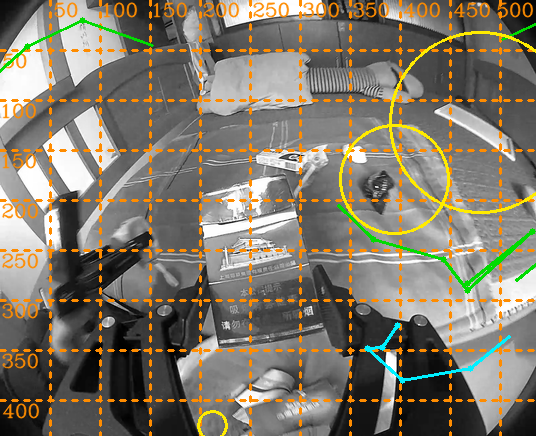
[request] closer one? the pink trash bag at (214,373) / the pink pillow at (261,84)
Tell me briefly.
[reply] Going with the pink trash bag.
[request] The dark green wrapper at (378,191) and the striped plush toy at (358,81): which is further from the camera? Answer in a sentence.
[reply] The striped plush toy, it's more distant.
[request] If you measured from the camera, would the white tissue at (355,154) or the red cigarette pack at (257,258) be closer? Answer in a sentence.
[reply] The closer one is the red cigarette pack.
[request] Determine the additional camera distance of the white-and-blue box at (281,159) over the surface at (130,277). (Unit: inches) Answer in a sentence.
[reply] That's about 4.6 inches.
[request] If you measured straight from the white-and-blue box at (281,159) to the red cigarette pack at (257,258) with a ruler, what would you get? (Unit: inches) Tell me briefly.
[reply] Roughly 15.6 inches.
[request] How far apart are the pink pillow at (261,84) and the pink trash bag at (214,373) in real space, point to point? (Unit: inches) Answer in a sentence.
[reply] I get 40.6 inches.
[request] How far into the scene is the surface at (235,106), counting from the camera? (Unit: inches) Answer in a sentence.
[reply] Its depth is about 33.6 inches.
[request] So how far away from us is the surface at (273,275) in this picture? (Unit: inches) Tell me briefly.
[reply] Somewhere near 4.0 inches.
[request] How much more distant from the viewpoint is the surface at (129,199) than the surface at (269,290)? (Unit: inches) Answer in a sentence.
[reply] The surface at (129,199) is 17.5 inches farther back.
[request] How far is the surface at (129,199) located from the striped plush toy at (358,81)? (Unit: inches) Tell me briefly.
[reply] Approximately 45.5 inches.
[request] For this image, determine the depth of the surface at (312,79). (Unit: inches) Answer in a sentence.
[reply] The camera is 34.3 inches from the surface at (312,79).
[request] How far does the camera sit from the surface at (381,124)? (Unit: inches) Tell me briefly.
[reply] Around 22.9 inches.
